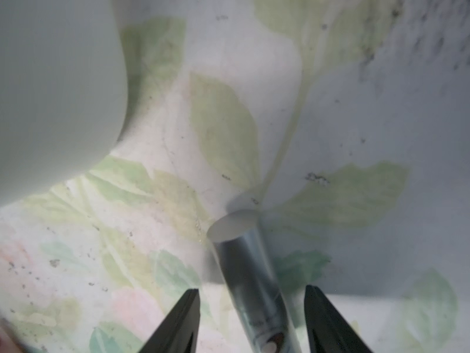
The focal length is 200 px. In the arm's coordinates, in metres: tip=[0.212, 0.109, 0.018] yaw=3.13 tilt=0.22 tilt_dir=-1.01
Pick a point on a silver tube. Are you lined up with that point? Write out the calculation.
Silver tube: at (270, 340)
Going straight down, the gripper lands at: (247, 295)
Offset right in the picture: about 0.011 m
Offset up in the picture: about -0.007 m
Picture right, in the arm's axes = (cos(yaw), sin(yaw)) = (cos(3.13), sin(3.13)) = (-1.000, 0.012)
Picture up, in the arm's axes = (-sin(yaw), cos(yaw)) = (-0.012, -1.000)
Move = offset right * picture right + offset up * picture up = 0.011 * (-1.000, 0.012) + (-0.007) * (-0.012, -1.000) = (-0.011, 0.007) m
New position = tip + move = (0.212, 0.109) + (-0.011, 0.007) = (0.201, 0.116) m
Length of the move = sqrt((-0.011)^2 + 0.007^2) = 0.013 m
Lined up (within 0.02 m)? 0.013 < 0.02, so yes
